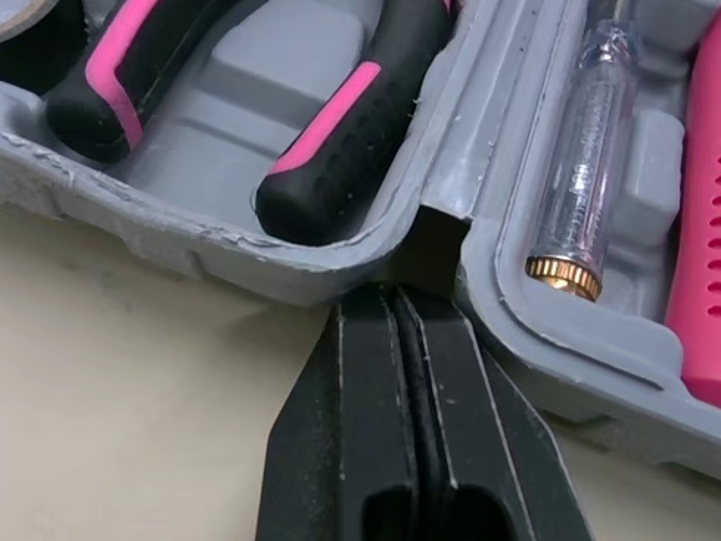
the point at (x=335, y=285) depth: 0.079 m
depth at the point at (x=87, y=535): 0.082 m
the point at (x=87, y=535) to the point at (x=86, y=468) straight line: 0.010 m
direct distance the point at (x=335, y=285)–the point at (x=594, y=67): 0.068 m
